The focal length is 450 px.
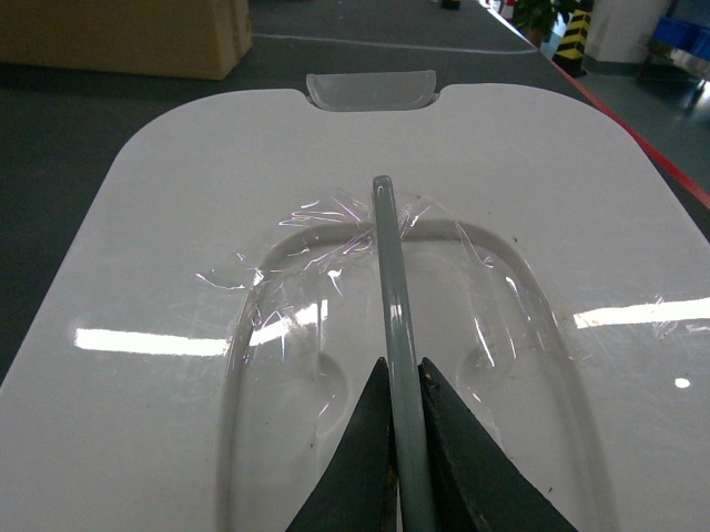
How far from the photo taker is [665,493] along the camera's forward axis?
0.108 metres

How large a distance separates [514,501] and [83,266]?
0.147 metres

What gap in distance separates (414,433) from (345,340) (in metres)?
0.060

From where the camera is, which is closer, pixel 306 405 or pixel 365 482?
pixel 365 482

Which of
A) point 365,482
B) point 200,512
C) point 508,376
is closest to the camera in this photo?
point 365,482

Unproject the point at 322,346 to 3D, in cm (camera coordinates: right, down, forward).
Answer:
(-1.2, 2.1, 13.3)

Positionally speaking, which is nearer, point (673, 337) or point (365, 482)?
point (365, 482)

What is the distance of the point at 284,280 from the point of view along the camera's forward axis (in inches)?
5.77

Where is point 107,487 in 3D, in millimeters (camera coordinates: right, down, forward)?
(-62, 52, 108)

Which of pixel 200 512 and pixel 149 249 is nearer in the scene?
pixel 200 512

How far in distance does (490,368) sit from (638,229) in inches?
3.32

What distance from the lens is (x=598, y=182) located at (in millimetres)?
179

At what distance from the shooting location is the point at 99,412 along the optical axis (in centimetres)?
11.8

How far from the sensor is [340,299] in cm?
14.3

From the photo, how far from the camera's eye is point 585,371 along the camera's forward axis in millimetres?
127

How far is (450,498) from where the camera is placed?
67 millimetres

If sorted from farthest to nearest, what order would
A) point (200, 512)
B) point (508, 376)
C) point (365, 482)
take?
point (508, 376), point (200, 512), point (365, 482)

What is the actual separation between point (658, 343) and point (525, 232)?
55 millimetres

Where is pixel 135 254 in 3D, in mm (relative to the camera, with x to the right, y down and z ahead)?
(-78, -7, 152)

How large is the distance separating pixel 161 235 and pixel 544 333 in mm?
132

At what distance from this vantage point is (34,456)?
0.112 metres

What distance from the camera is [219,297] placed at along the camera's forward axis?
0.463ft

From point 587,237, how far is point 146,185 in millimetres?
166
